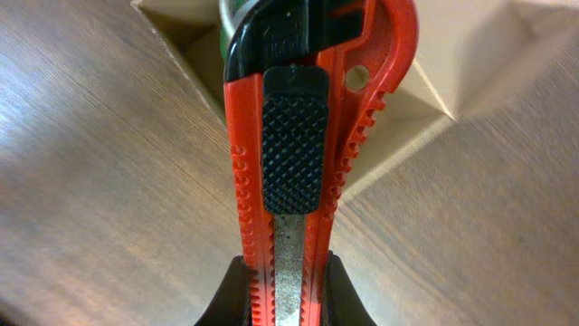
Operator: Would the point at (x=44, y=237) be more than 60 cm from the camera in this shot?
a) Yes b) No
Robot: b) No
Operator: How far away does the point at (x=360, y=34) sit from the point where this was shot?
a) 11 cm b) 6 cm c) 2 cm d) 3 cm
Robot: b) 6 cm
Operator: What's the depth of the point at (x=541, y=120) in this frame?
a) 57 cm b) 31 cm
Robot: b) 31 cm
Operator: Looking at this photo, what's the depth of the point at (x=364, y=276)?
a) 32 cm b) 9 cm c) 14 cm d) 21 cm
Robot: a) 32 cm
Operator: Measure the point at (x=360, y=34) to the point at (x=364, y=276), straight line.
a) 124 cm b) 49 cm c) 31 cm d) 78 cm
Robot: c) 31 cm
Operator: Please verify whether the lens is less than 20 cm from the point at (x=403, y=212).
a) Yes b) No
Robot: b) No
